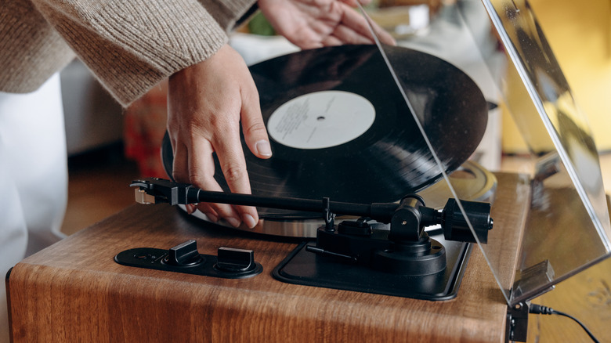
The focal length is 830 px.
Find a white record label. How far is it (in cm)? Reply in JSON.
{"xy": [321, 120], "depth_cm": 75.4}
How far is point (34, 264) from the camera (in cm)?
61.5
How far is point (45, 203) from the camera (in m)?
0.913
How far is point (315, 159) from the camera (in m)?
0.700
